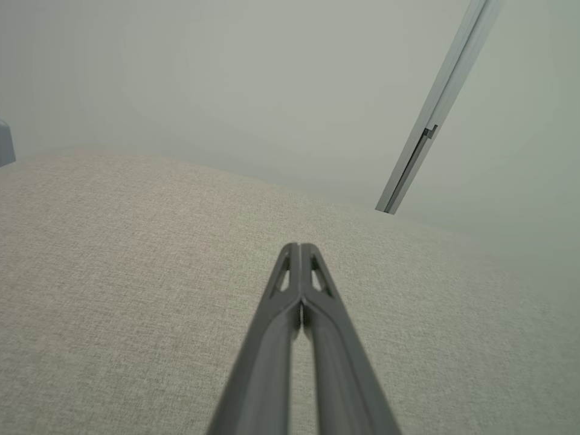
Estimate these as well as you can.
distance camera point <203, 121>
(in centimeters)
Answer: roughly 66.3 centimetres
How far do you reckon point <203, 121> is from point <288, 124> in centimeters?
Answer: roughly 18.8 centimetres
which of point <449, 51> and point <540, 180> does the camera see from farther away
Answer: point <540, 180>
